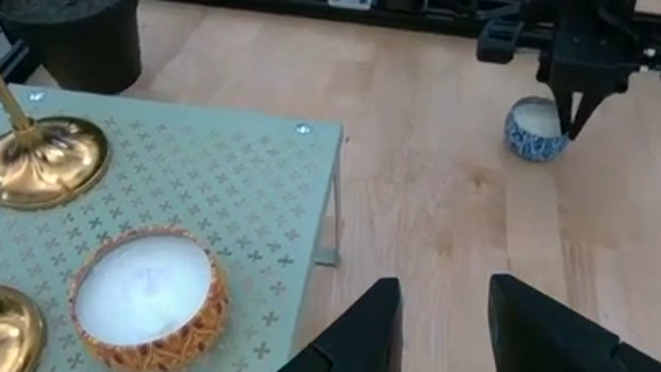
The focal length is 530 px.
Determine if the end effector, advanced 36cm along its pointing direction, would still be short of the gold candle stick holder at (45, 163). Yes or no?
no
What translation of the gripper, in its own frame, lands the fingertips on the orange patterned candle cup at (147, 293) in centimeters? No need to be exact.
left: 11, down: 6, forward: 10
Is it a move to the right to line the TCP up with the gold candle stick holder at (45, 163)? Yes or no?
no
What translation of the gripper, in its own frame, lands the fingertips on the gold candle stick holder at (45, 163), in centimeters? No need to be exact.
left: 19, down: 2, forward: 17
